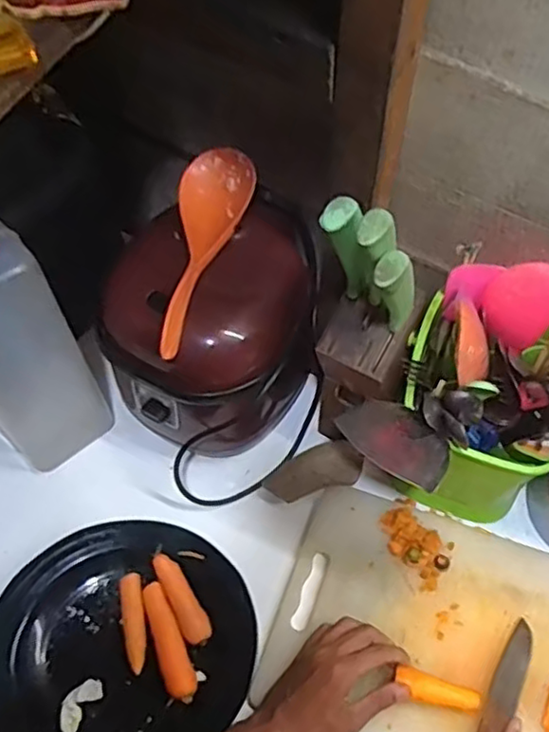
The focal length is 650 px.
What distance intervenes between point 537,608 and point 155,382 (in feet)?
1.370

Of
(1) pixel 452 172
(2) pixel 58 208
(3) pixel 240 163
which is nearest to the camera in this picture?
(1) pixel 452 172

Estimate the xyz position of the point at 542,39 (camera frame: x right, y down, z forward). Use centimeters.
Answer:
(17.0, -20.2, 42.3)

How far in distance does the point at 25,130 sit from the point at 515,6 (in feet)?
1.238

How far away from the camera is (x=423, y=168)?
0.533 meters

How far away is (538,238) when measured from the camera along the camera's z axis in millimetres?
532

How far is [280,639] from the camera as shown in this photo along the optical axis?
1.903 ft

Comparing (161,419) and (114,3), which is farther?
(161,419)

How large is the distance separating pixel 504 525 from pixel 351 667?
0.237 m

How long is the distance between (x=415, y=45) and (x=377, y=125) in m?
0.053

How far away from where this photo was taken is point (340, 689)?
504 mm

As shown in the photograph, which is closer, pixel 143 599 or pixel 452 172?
pixel 452 172

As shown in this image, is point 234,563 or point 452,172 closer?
point 452,172

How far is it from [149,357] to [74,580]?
0.713 feet

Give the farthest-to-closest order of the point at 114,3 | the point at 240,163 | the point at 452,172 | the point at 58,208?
the point at 58,208 > the point at 240,163 > the point at 452,172 > the point at 114,3

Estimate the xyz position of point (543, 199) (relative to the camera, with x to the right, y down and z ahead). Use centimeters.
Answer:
(20.8, -12.6, 50.2)

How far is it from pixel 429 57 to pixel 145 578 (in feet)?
1.590

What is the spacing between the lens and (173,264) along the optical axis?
59.2cm

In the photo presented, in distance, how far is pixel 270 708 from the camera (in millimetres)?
519

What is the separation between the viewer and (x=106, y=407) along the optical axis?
0.686 meters

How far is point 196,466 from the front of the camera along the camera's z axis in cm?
67.9

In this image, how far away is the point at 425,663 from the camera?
0.559m

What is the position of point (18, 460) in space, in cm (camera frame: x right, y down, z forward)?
(-25.9, 10.1, 69.8)
